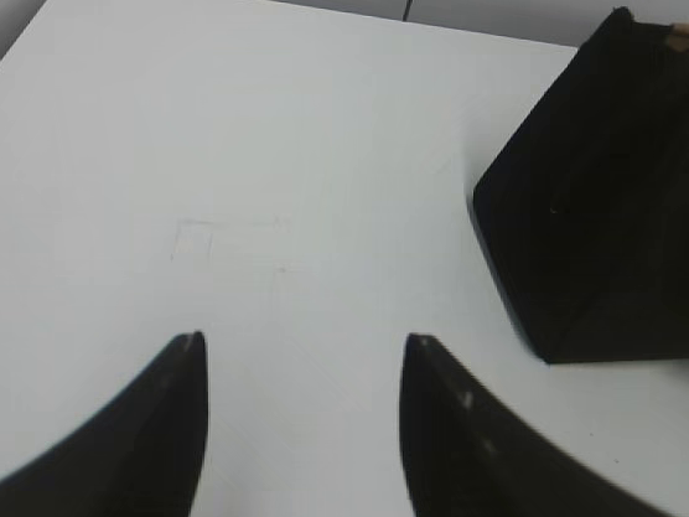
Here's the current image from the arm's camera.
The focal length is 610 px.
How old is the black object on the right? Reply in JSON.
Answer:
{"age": null, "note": "can't tell from the photo"}
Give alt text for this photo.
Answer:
A gripper's dark fingers point over a mostly bare white surface, with a black object at the right edge.
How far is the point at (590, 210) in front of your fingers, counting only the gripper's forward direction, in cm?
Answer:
The point at (590, 210) is 21.3 cm ahead.
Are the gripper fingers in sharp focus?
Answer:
No, they're blurry
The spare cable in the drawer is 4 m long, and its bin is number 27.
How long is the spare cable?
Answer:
The spare cable is 4 m long.
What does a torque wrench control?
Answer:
How tightly a fastener is turned
